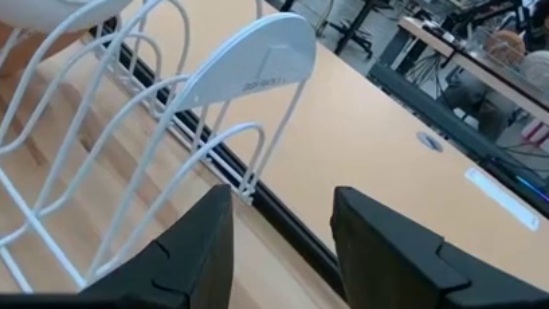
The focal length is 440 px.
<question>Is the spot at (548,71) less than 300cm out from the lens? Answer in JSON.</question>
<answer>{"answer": true}</answer>
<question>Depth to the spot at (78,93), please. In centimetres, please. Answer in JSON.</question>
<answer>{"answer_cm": 50.3}</answer>
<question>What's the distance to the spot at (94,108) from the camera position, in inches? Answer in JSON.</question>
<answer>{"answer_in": 19.6}</answer>
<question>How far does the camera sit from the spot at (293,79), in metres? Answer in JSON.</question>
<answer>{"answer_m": 0.340}</answer>
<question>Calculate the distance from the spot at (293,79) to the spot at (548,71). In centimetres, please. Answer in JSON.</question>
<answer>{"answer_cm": 219.1}</answer>
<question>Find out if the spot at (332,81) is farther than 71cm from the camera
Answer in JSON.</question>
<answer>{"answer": true}</answer>
